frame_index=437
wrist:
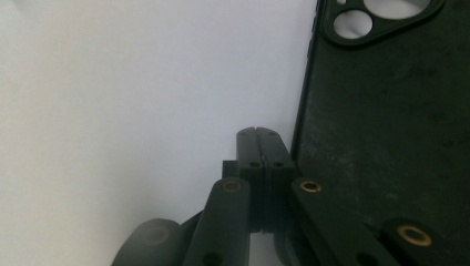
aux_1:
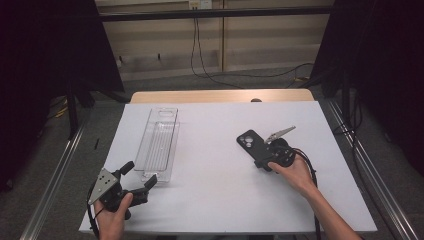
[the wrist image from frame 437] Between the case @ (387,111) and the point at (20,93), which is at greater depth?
The point at (20,93)
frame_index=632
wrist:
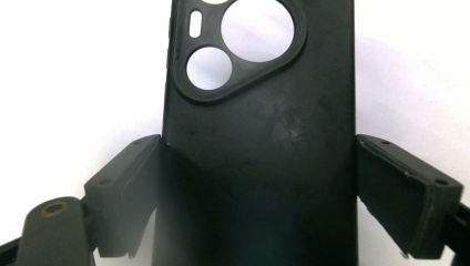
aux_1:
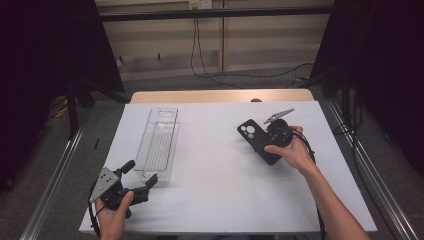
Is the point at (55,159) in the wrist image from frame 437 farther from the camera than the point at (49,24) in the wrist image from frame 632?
No
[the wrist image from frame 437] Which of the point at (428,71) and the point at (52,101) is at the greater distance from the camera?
The point at (52,101)
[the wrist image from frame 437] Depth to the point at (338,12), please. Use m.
Approx. 0.118 m
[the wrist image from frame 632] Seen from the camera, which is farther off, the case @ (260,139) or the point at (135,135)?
The point at (135,135)
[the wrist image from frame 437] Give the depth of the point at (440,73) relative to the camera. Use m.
Approx. 0.085 m
